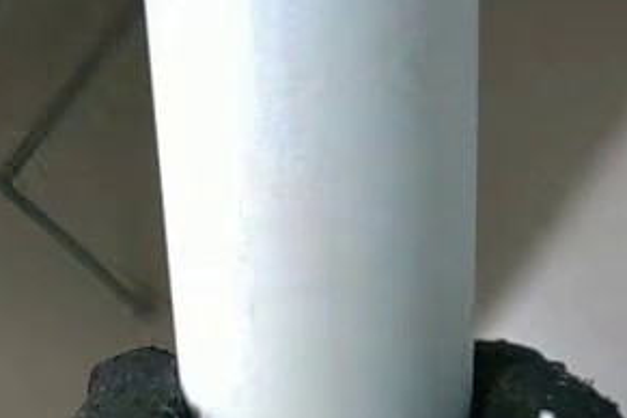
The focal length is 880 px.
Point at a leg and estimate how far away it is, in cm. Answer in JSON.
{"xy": [309, 110], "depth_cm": 7.0}
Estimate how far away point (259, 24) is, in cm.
6.9
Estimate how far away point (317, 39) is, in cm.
6.8
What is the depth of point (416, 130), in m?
0.07
